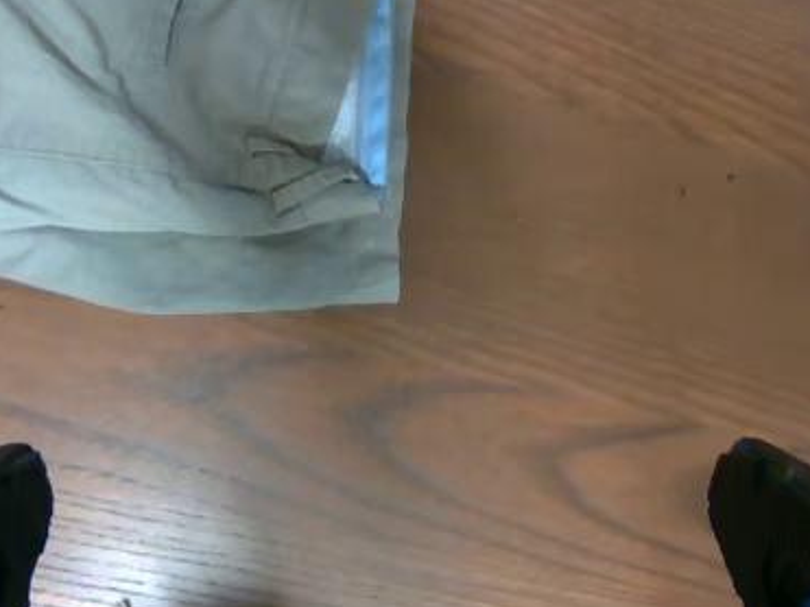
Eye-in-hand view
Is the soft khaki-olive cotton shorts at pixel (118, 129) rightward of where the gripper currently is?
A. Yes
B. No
B. No
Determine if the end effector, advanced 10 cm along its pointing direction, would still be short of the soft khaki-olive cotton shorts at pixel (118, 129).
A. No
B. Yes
B. Yes
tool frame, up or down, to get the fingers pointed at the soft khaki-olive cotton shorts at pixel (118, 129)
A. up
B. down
B. down
